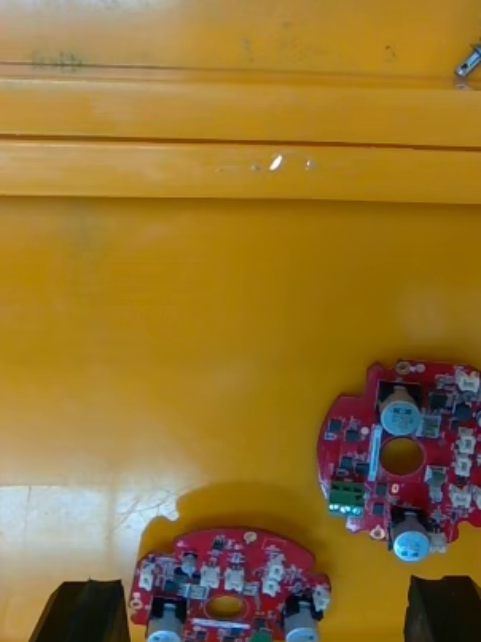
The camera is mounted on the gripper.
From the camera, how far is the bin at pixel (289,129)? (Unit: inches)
It's 6.7 inches away.
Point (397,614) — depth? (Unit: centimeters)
Somewhere near 31.9 centimeters.
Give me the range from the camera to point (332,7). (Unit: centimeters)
Its depth is about 21.8 centimeters.
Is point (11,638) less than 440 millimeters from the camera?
Yes
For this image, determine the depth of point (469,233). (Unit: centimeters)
Maybe 24.8 centimeters.
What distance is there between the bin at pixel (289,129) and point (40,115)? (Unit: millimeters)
I get 67 millimeters.
